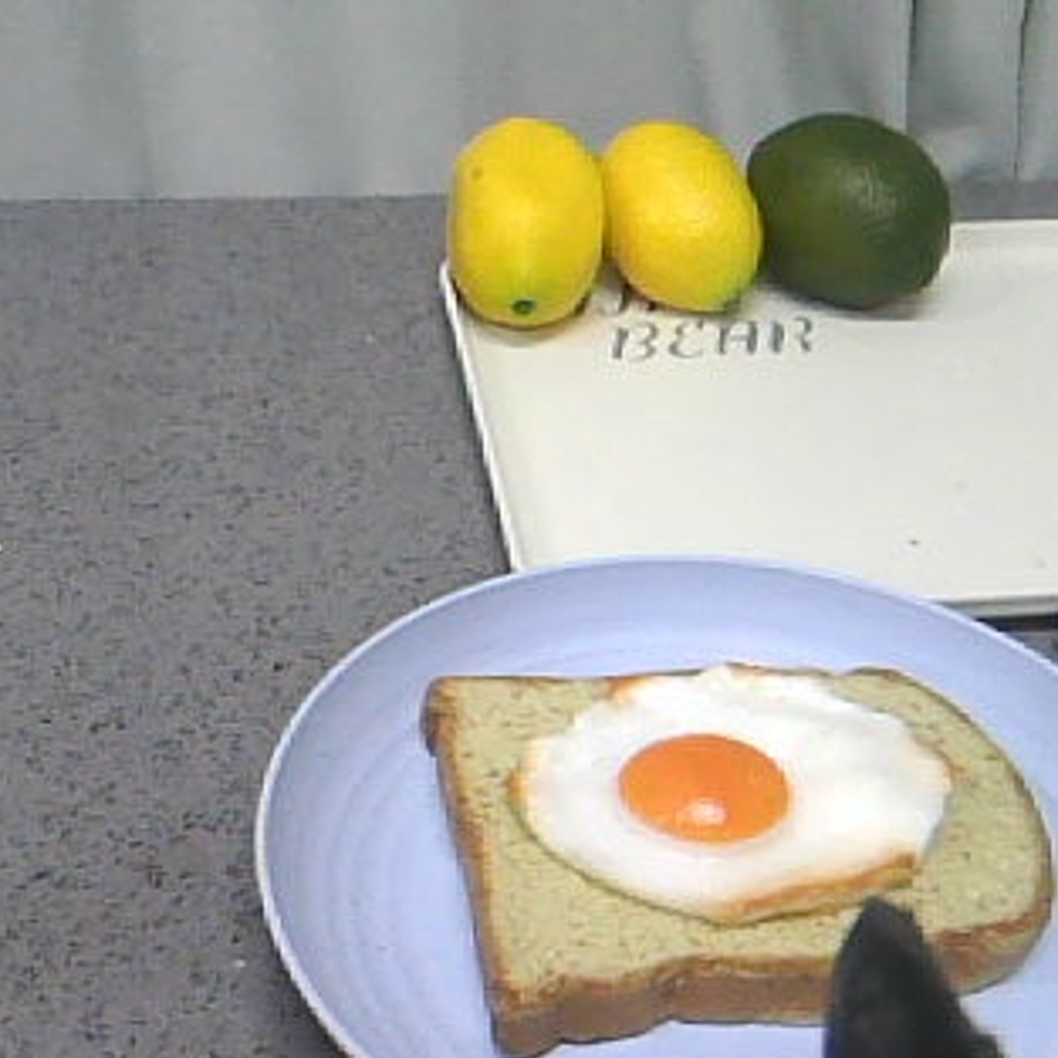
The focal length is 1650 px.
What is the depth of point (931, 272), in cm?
64.2
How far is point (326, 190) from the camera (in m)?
0.748
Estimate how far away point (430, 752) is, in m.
0.439
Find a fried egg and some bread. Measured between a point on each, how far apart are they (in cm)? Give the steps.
Fried egg: pixel (735, 796), depth: about 38.6 cm
Bread: pixel (583, 965), depth: about 36.3 cm
Difference across the image: about 5.2 cm
Depth difference = 38.6 - 36.3 = 2.3 cm
Straight-line distance = sqrt(difference across the image^2 + depth difference^2) = sqrt(5.2^2 + 2.3^2) = 5.7 cm
